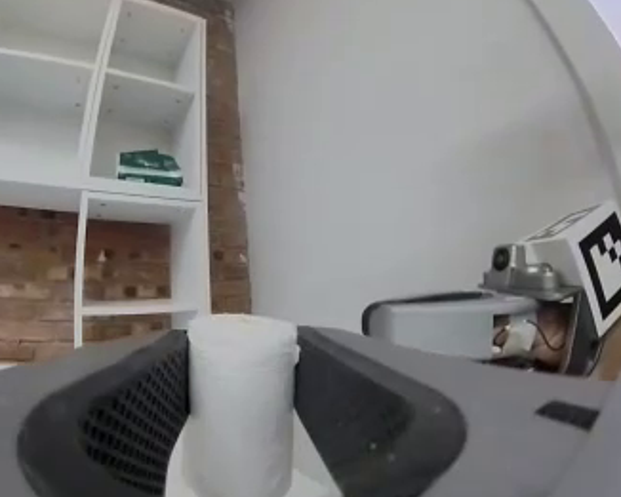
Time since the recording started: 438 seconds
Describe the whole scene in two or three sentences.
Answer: A white cylindrical object is between two dark gripper fingers in the foreground. Behind it are white shelves against a brick wall on the left and a large plain pale wall in the middle. On the right are some grey equipment and a white box-like object with a black-and-white square marker.
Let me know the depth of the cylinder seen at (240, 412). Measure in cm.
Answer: 10.8 cm
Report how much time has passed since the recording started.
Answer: 438 seconds
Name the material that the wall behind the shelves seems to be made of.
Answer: Brick
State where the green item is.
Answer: On a white shelf
